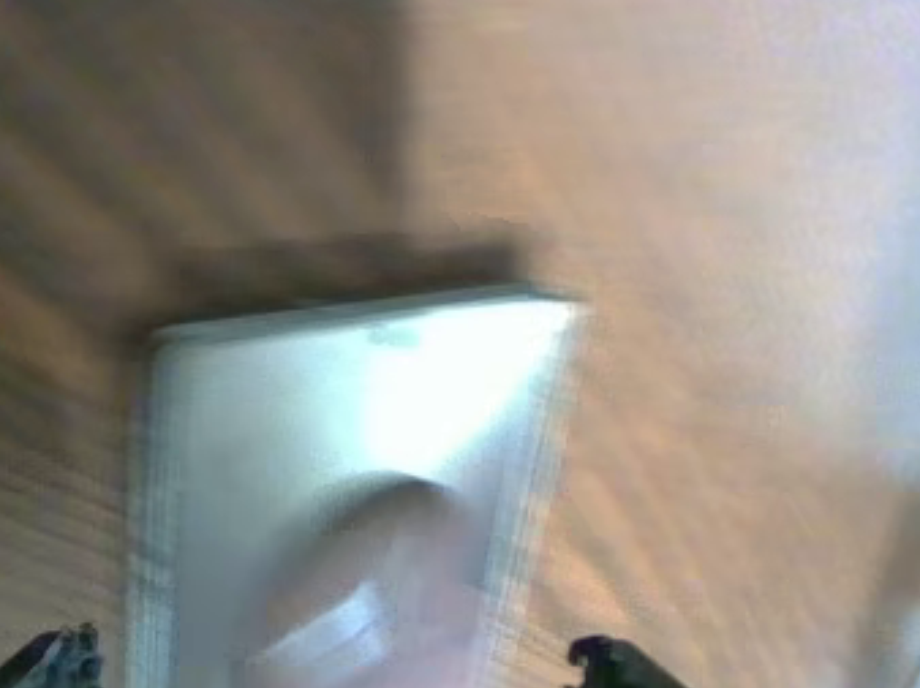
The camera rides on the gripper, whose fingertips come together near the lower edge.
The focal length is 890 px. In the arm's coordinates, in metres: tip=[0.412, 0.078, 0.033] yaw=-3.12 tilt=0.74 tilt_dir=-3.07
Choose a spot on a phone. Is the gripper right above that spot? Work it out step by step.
Phone: pixel (341, 539)
Where the gripper would land: (147, 518)
Error right in the image ~ 0.035 m
Error up in the image ~ -0.019 m
Image right, in the arm's axes = (cos(yaw), sin(yaw)) = (cos(-3.12), sin(-3.12)) = (-1.000, -0.022)
Image up, in the arm's axes = (-sin(yaw), cos(yaw)) = (0.022, -1.000)
Move = error right * image right + error up * image up = 0.035 * (-1.000, -0.022) + (-0.019) * (0.022, -1.000) = (-0.035, 0.018) m
Target = tip + move = (0.412, 0.078) + (-0.035, 0.018) = (0.377, 0.096) m
Length of the move = sqrt((-0.035)**2 + 0.018**2) = 0.039 m
Lined up (within 0.02 m)? 0.039 >= 0.02, so no
